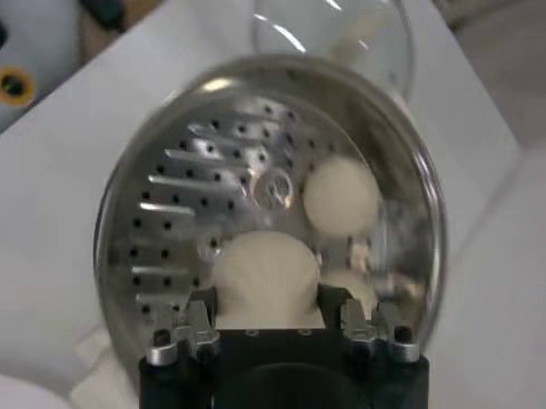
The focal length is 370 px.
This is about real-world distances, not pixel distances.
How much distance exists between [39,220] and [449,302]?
1.953 ft

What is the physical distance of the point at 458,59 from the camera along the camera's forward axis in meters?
0.67

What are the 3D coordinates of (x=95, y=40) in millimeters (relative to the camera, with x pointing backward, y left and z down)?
(-1103, 550, -506)

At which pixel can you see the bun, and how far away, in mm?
(267, 272), 231 mm

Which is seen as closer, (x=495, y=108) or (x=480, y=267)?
(x=480, y=267)

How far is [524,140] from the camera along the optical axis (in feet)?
2.50

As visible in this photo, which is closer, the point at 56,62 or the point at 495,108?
the point at 495,108

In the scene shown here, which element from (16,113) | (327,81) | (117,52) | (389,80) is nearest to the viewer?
(327,81)

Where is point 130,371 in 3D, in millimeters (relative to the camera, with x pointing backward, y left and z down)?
(-234, 94, 111)

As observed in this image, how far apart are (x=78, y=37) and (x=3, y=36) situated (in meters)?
0.17

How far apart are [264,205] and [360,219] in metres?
0.09

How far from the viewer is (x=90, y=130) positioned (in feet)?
1.35

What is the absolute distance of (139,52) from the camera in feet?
1.44

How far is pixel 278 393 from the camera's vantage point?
0.13 m

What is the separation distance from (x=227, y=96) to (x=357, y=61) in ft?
1.10

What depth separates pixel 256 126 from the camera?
0.34 metres

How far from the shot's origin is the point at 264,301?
0.23 meters

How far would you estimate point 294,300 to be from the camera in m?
0.23
